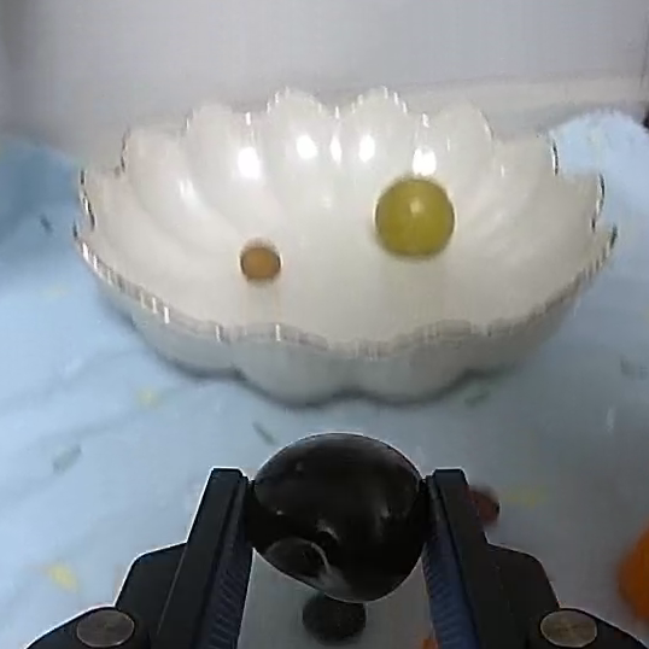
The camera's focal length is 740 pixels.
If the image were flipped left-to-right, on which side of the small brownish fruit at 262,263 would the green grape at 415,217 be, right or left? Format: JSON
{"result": "left"}

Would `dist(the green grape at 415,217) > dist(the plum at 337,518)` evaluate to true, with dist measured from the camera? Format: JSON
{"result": "yes"}

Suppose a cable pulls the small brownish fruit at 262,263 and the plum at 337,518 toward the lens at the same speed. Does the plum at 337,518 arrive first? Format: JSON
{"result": "yes"}

